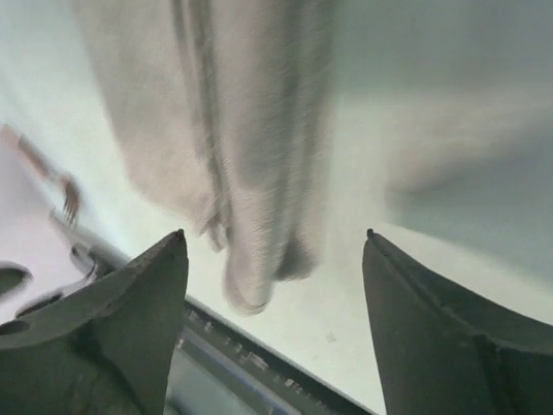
> Determine the left-right offset of the cloth seen at (203, 14) from the fingertips.
left: 1.0in
> Depth of the cloth seen at (203, 14) from the viewer?
6.2in
